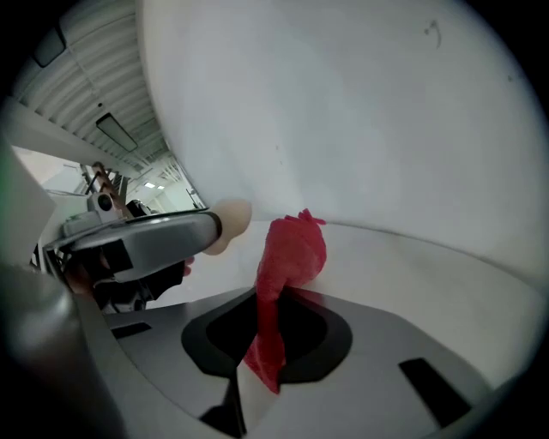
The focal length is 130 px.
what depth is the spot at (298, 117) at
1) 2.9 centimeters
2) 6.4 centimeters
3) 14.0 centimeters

3

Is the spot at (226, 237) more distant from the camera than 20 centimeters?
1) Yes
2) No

2

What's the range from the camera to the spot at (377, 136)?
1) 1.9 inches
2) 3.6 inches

2

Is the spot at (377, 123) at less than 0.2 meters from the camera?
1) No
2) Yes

2

